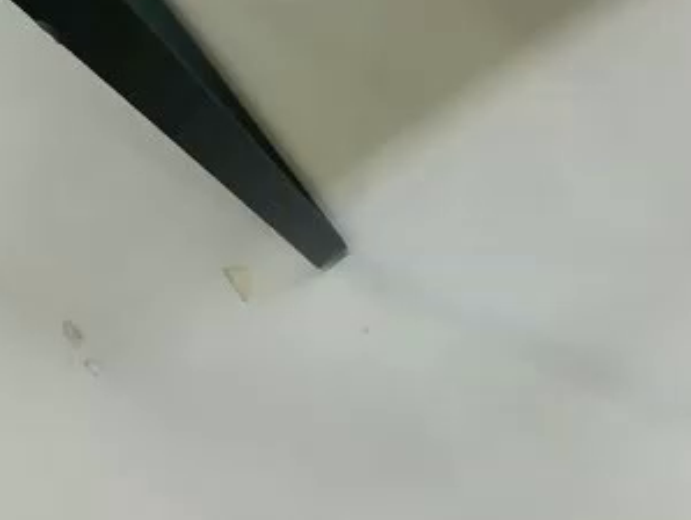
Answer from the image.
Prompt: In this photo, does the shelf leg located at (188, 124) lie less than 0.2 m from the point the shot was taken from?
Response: yes

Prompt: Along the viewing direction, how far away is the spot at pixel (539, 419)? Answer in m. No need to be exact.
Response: ~0.24 m

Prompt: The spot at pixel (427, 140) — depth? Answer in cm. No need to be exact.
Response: ~26 cm

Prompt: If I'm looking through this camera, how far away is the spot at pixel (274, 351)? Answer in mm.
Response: ~259 mm

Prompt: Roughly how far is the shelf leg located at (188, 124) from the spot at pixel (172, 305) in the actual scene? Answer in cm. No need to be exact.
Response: ~12 cm

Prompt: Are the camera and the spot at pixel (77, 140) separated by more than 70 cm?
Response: no

